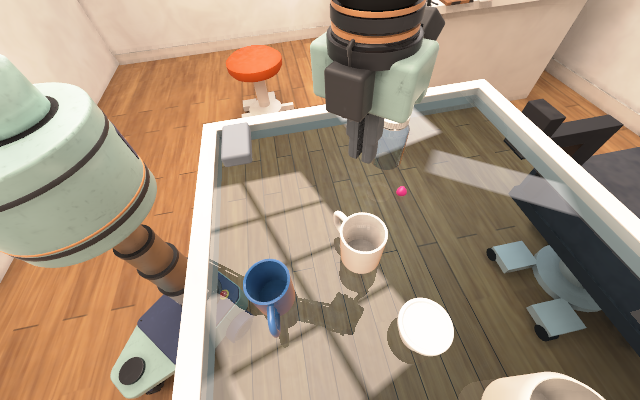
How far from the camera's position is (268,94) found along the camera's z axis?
2.578m

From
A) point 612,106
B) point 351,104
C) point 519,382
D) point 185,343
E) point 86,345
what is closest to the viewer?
point 351,104

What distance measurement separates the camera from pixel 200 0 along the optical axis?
300.2 cm

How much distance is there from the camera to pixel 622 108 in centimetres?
218.8

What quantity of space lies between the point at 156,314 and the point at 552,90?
11.848 feet

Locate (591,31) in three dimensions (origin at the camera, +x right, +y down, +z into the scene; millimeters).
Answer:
(2354, -1461, 2316)

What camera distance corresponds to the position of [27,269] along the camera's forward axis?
1.693 metres

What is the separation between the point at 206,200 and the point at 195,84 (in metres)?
2.915

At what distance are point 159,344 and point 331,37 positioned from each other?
142.5 centimetres

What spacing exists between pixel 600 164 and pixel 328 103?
1.529 meters

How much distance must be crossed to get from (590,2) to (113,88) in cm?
470.5

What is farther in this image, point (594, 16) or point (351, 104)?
point (594, 16)

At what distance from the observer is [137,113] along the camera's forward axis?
2.676m

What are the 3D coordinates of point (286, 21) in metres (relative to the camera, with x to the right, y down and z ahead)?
(-0.417, -2.222, 3.326)

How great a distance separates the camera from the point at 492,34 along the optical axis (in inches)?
76.57

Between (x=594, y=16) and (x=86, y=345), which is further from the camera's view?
(x=594, y=16)

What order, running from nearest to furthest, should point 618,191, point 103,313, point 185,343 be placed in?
point 185,343, point 618,191, point 103,313

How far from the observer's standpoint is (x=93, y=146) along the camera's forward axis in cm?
53.4

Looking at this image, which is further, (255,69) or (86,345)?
(255,69)

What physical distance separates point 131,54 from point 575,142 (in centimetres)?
425.6

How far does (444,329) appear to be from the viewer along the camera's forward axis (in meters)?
0.368

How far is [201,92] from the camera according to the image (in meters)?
2.850

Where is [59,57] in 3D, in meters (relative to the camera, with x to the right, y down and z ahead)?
(-2.369, -1.296, 2.430)
